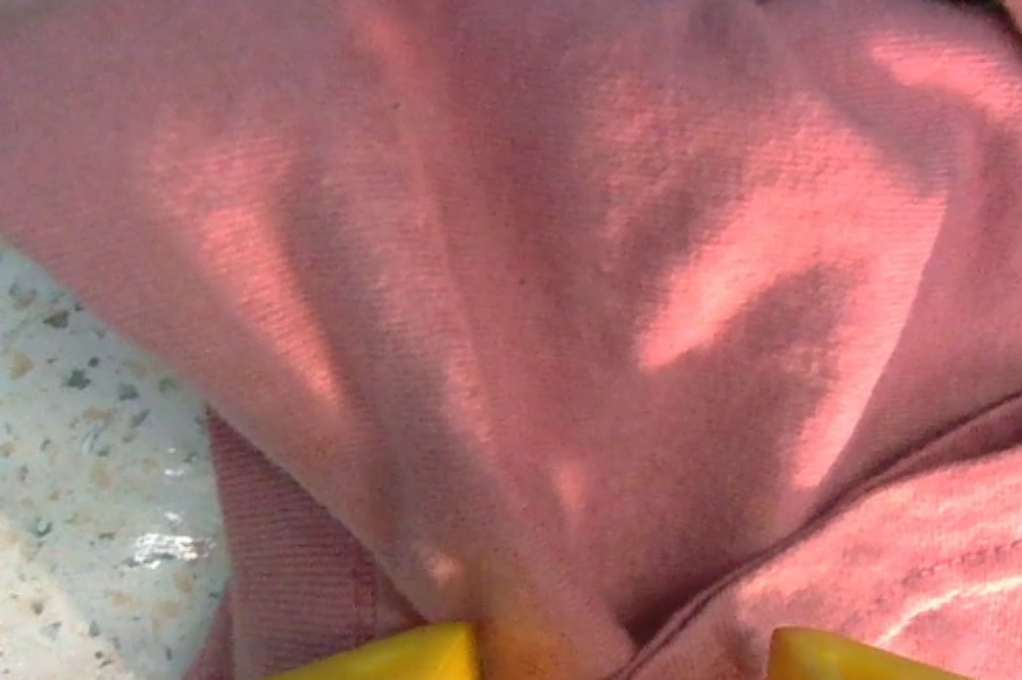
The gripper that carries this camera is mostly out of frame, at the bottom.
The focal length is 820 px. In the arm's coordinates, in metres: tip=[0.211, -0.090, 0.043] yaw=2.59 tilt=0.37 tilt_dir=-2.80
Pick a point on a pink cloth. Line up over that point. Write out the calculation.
Pink cloth: pixel (633, 290)
Where the gripper would land: (622, 670)
Offset right in the picture ≈ 0.002 m
Offset up in the picture ≈ 0.043 m
Picture right, in the arm's axes = (cos(yaw), sin(yaw)) = (cos(2.59), sin(2.59)) = (-0.852, 0.524)
Picture up, in the arm's axes = (-sin(yaw), cos(yaw)) = (-0.524, -0.852)
Move = offset right * picture right + offset up * picture up = 0.002 * (-0.852, 0.524) + 0.043 * (-0.524, -0.852) = (-0.024, -0.036) m
Goal = tip + move = (0.211, -0.090) + (-0.024, -0.036) = (0.187, -0.126) m
Distance to move = sqrt((-0.024)^2 + (-0.036)^2) = 0.043 m
Already lined up (within 0.02 m)? 0.043 >= 0.02, so no
